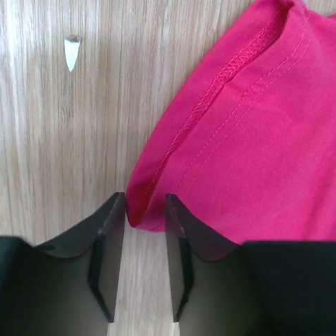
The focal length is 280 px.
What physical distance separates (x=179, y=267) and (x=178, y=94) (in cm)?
9.3

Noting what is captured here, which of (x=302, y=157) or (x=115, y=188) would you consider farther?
(x=302, y=157)

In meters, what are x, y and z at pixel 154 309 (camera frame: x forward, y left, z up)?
(0.195, 0.009, -0.101)

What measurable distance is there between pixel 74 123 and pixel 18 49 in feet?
0.132

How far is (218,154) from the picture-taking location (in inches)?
6.45

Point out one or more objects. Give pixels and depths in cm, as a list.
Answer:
- t-shirt (274, 126): 17.0 cm

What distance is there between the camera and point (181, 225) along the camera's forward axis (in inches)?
3.87

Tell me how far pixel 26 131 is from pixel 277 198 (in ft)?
0.517

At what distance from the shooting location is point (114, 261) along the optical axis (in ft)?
0.351

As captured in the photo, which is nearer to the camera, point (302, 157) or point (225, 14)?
point (225, 14)

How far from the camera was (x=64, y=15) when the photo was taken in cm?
11.8

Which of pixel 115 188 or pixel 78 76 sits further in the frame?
pixel 115 188

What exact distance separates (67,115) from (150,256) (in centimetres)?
10.3

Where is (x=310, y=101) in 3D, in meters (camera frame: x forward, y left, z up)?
(0.174, -0.087, 0.041)

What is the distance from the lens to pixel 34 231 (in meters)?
0.145

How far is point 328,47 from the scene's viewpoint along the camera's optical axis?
0.164m

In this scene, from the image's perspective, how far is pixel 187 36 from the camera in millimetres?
140

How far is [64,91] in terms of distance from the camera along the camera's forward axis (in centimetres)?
12.8
